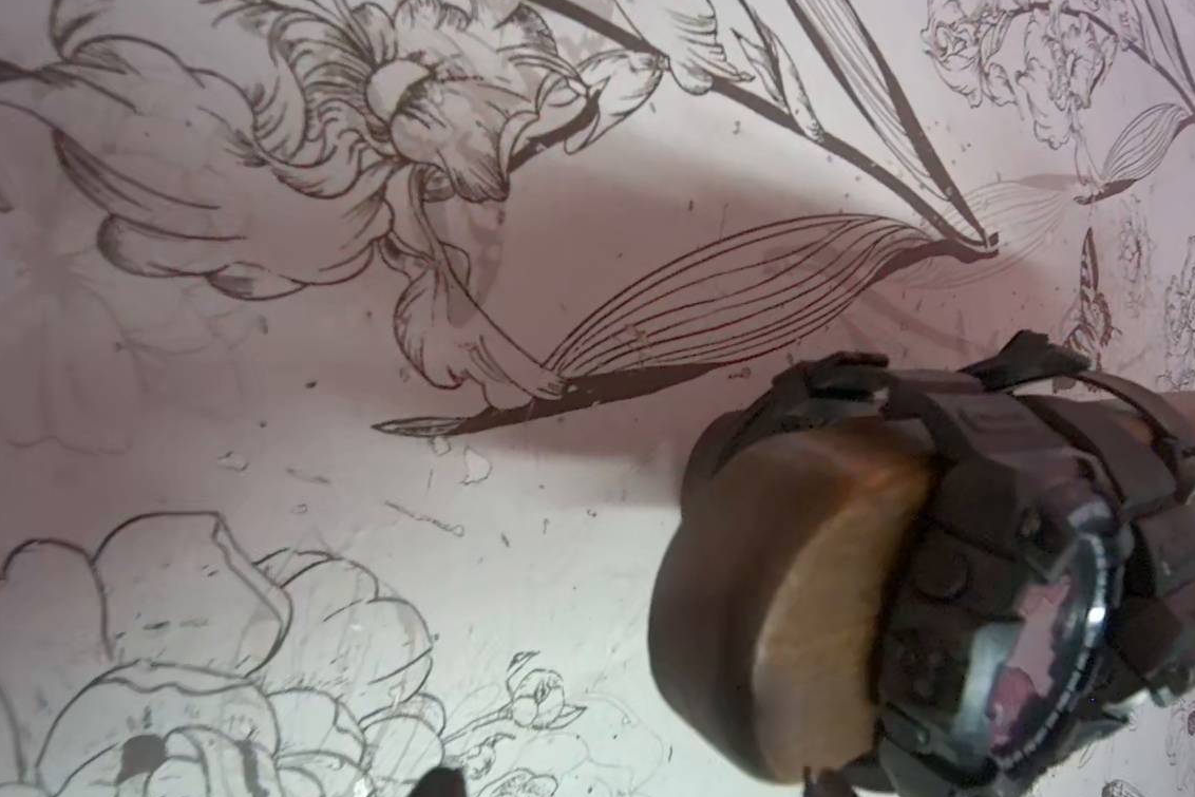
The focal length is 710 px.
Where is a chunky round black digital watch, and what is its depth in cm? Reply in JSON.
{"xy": [1057, 607], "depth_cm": 11.1}
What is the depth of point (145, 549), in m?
0.122
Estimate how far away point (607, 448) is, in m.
0.182
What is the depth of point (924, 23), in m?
0.275
